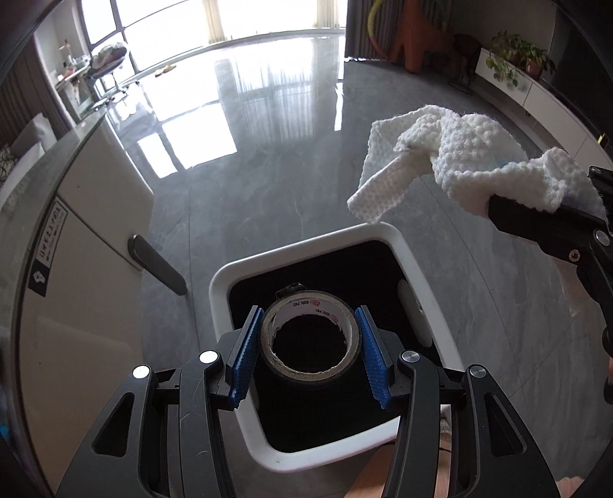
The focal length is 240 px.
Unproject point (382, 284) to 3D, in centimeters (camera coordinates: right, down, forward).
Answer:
(9.1, 3.4, 27.4)

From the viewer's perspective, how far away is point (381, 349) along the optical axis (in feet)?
0.263

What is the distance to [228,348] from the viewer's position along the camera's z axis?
83mm

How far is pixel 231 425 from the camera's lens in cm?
36.9

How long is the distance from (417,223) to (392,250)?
416 mm

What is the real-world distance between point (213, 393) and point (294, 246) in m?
0.177

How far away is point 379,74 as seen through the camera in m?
1.158

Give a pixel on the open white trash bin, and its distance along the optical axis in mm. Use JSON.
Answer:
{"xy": [222, 283], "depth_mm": 213}

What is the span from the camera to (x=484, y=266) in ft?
1.674

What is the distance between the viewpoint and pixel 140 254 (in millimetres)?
336

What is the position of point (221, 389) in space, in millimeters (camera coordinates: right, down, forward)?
(-28, 43, 64)

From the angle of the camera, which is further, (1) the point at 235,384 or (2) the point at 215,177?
(2) the point at 215,177

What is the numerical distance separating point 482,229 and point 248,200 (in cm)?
70.5

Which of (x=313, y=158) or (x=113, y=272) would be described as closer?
(x=113, y=272)

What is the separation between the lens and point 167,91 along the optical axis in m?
1.285

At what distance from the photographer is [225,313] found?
20.0cm

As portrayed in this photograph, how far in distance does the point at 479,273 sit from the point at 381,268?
44.2 centimetres

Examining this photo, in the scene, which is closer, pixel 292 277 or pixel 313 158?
pixel 292 277

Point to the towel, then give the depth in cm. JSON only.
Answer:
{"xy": [459, 161], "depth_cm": 5.8}
